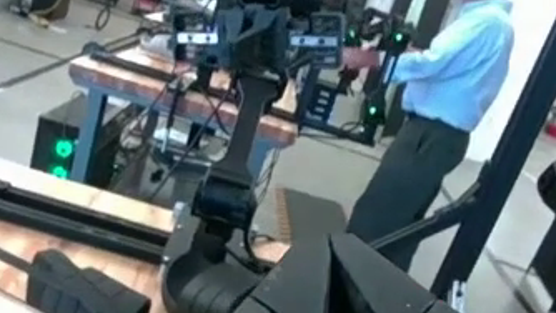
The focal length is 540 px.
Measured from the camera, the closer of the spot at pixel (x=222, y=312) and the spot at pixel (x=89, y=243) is the spot at pixel (x=222, y=312).
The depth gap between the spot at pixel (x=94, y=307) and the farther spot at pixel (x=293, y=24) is 10.8 centimetres.
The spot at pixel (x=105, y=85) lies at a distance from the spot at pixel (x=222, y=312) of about 130.5 centimetres.
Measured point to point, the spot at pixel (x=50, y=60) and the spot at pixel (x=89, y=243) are 410.5 centimetres apart.
